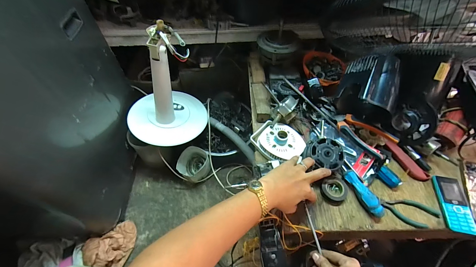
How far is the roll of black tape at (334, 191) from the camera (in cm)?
50.9
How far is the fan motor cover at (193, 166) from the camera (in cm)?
87.1
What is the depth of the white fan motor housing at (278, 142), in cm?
56.8
